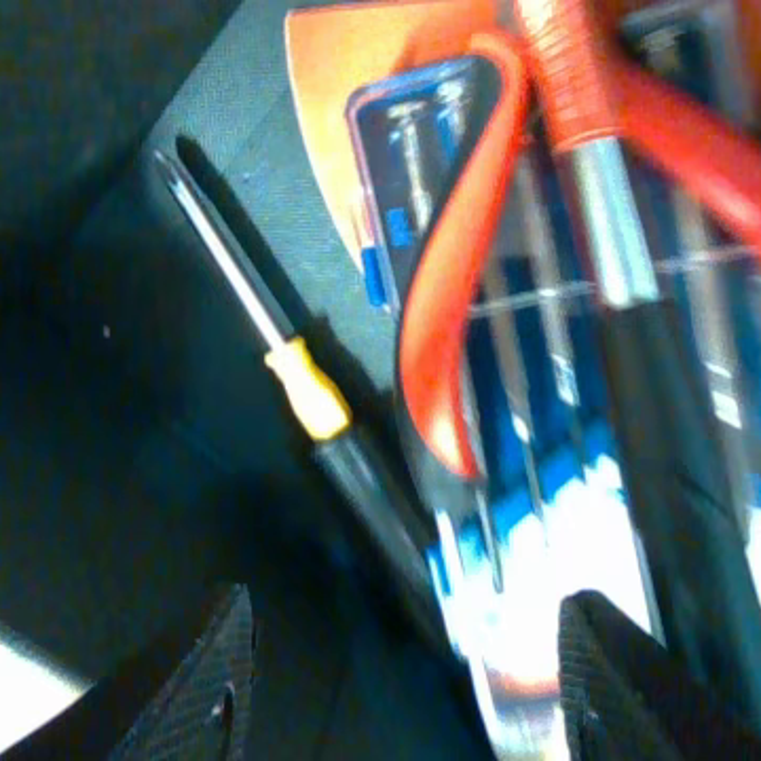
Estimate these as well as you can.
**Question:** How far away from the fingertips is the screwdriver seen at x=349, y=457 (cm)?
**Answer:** It's 7.2 centimeters.

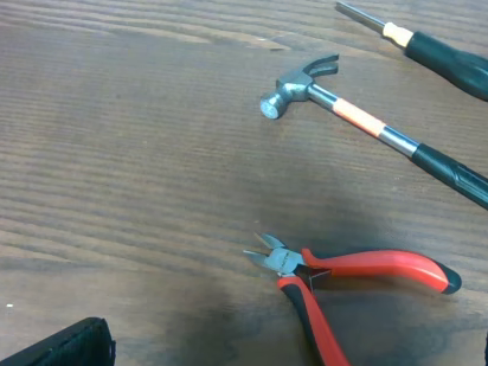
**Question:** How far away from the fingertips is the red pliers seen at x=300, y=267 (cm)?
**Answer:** It's 9.8 centimeters.

